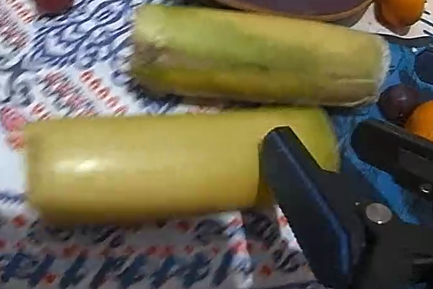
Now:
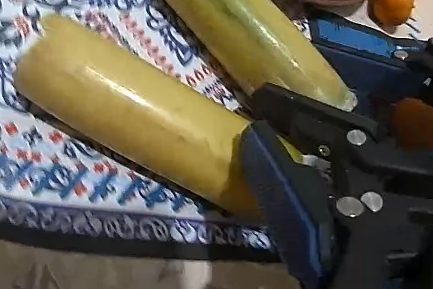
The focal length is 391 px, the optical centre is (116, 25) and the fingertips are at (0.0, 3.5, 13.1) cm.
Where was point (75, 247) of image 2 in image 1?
out of view
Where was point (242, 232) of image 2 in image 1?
out of view
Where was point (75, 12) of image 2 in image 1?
[34, 77]
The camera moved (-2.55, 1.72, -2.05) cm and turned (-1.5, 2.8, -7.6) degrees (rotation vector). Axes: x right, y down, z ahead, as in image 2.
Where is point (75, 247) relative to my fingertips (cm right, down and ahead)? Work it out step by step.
Match in image 1: out of view, so can't triangulate
Depth ≈ 11.3 cm
Right of the camera ≈ -1.4 cm
Down from the camera ≈ 7.3 cm
Offset = (right, down, depth) − fingertips = (-1.4, 7.3, 11.3) − (0.0, 3.5, 13.1) = (-1.4, 3.8, -1.8) cm
Between the fingers? no
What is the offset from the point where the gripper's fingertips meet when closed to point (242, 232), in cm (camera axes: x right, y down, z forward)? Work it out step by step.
Match in image 1: out of view, so can't triangulate
Depth ≈ 12.1 cm
Right of the camera ≈ 4.5 cm
Down from the camera ≈ 7.5 cm
Offset = (right, down, depth) − fingertips = (4.5, 7.5, 12.1) − (0.0, 3.5, 13.1) = (4.5, 4.0, -1.0) cm
Between the fingers? no
